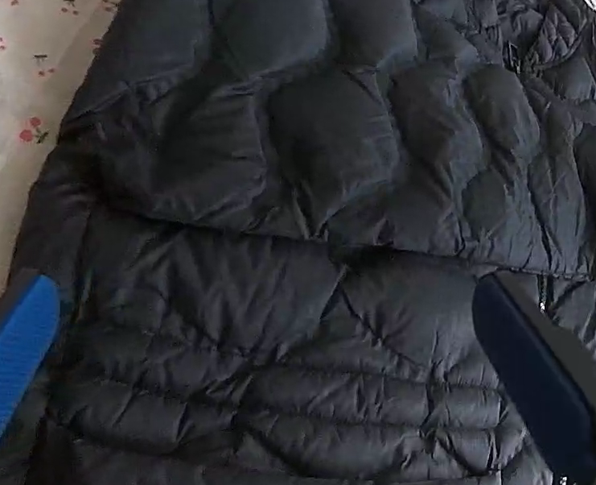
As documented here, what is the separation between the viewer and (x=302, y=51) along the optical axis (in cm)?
23.5

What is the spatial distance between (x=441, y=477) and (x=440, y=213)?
0.433 ft

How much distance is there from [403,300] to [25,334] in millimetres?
176

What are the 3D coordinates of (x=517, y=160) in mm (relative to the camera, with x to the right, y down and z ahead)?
(137, -46, 284)

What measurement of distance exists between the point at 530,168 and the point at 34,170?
11.27 inches

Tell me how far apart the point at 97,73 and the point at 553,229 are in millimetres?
279

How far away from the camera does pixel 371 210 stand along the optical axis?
0.744 feet

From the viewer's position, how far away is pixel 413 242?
0.772 ft

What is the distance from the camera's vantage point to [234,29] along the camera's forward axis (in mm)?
223

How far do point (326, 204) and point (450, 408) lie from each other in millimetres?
121

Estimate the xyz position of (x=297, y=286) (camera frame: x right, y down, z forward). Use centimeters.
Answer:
(0.0, 1.9, 20.9)

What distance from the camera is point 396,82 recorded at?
0.848 ft

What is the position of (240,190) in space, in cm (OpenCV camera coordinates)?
(-2.4, -2.2, 20.5)

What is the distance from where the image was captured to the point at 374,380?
21.6cm

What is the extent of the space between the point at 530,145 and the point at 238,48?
20.3 centimetres

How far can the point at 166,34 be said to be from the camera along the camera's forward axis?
0.205 metres

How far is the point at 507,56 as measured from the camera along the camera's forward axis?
351 mm

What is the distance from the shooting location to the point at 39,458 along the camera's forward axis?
147 millimetres
